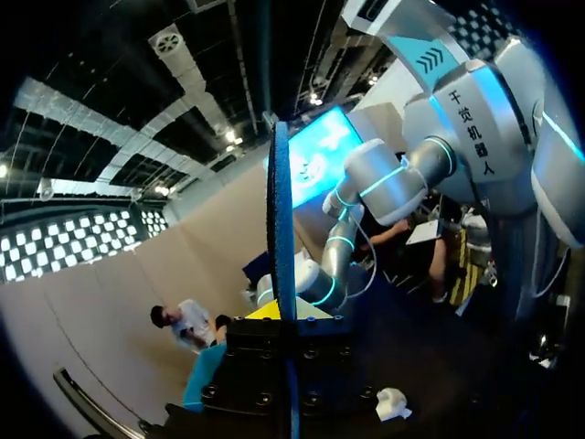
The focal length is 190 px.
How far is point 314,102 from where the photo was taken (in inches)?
256.12

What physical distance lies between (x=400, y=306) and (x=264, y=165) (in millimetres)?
1985

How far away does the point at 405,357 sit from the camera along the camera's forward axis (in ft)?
1.232

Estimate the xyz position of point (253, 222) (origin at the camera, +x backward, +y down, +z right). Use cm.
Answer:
(-244.5, -1.7, -47.7)

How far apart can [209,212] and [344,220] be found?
90.31 inches

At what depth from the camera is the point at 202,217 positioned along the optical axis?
2508 mm

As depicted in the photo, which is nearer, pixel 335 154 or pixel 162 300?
pixel 335 154

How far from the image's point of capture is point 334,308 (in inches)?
18.95

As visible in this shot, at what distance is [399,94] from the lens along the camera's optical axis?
2105 mm

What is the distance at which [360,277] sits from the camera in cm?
93.4

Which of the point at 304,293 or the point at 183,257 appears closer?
the point at 304,293

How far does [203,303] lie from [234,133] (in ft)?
19.019

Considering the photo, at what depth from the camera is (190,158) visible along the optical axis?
5787 millimetres

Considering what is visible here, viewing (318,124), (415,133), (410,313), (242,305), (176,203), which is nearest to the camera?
(415,133)

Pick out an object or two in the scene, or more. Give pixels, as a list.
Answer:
- insole (281, 211)

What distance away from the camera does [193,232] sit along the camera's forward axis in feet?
8.406

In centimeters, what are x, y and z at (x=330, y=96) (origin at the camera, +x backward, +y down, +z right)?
(-624.2, -496.7, 153.9)

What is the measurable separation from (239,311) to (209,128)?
17.813 ft
